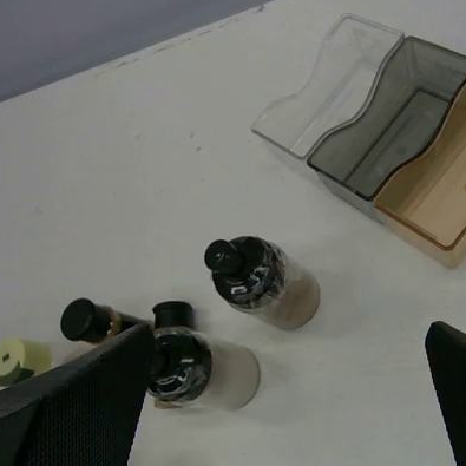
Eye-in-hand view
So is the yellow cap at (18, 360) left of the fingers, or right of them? That's left.
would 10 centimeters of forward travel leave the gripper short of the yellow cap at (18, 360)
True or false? true
